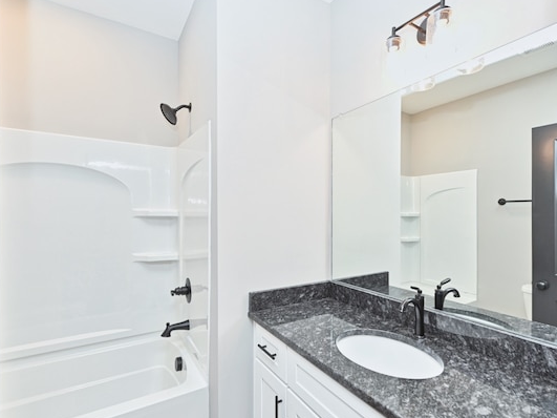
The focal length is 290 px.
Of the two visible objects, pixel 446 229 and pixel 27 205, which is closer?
pixel 446 229

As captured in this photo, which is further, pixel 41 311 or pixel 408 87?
pixel 41 311

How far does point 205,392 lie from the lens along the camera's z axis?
1.50 m

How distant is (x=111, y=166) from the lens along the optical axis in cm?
195

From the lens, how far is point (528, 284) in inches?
43.2

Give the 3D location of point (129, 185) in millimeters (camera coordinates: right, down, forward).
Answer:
(-1060, -168, 2023)

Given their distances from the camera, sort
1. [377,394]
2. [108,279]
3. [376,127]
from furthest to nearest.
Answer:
[108,279]
[376,127]
[377,394]

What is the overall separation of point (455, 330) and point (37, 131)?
2.52 m

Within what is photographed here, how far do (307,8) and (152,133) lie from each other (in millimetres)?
1391

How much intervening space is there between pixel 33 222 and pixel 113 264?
0.54 meters

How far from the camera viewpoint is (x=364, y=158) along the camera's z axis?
1746 millimetres

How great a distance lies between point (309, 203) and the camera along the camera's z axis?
1.74 metres

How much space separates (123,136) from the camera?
2.13 meters

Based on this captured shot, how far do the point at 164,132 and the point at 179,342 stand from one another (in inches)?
62.2

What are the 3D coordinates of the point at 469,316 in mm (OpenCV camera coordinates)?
(745, 422, 1196)

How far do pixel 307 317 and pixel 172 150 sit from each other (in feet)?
5.06

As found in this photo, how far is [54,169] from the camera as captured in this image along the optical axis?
1.81 meters

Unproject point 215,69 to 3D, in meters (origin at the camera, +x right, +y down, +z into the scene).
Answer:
(-0.32, -0.70, 1.45)

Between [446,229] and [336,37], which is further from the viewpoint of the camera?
[336,37]

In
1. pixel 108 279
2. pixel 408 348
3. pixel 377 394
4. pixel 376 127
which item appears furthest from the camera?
pixel 108 279

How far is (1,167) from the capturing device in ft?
5.51

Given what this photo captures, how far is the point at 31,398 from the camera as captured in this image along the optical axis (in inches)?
66.5

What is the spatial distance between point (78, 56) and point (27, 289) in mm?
1583
